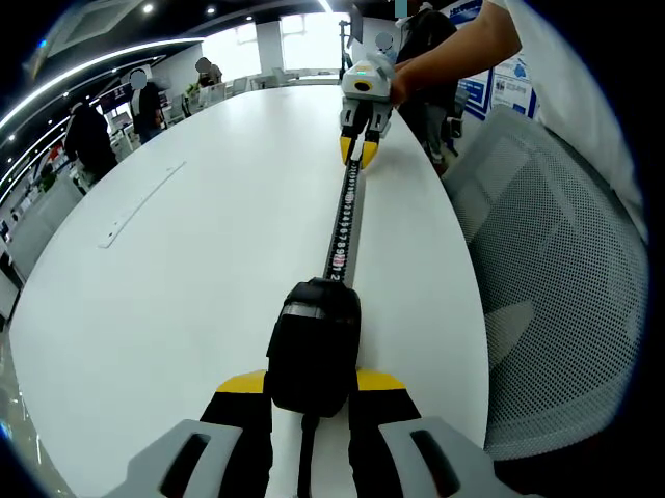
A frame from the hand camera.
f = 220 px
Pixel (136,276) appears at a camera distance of 0.224 meters.
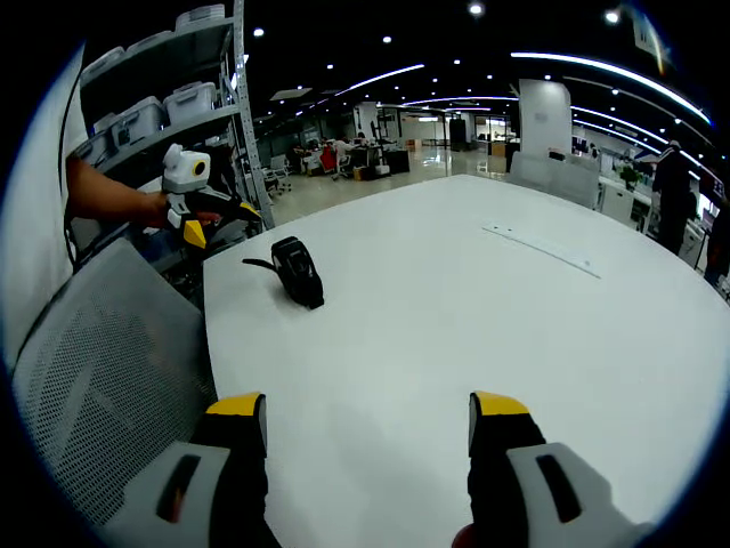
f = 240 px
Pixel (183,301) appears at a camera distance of 0.316 meters.
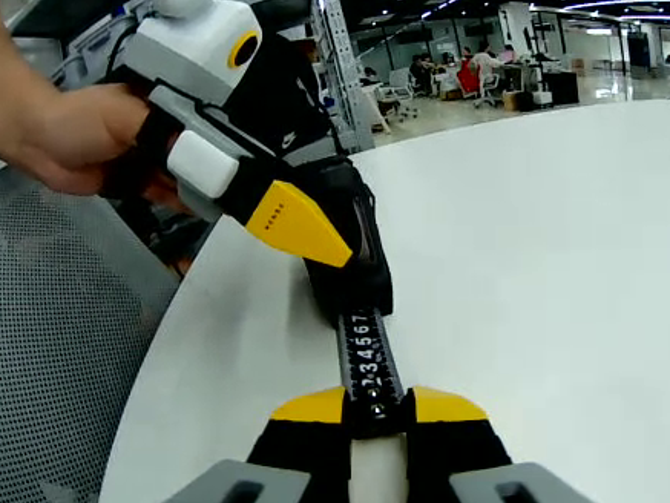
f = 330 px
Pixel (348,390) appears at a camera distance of 0.126 meters.
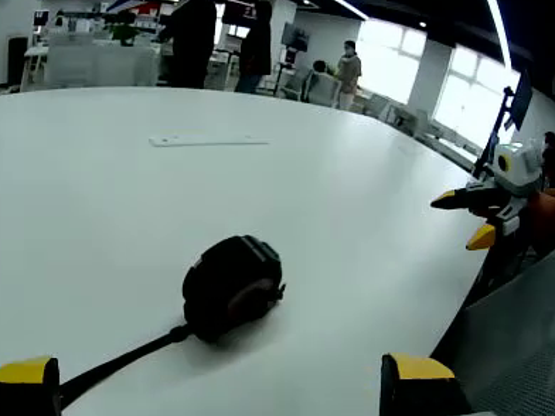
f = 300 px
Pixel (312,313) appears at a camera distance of 0.310 meters.
